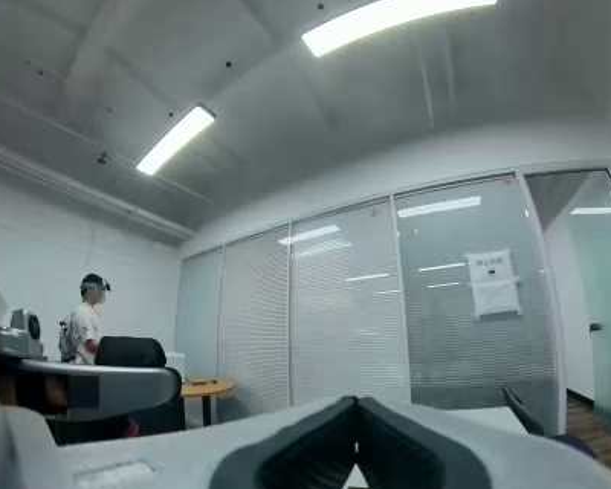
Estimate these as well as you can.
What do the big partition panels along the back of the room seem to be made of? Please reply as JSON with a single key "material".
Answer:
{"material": "glass"}
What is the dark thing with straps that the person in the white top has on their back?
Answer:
It looks like a backpack.
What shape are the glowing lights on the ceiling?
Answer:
They are long, narrow rectangles.
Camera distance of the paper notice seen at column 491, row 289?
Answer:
1.32m
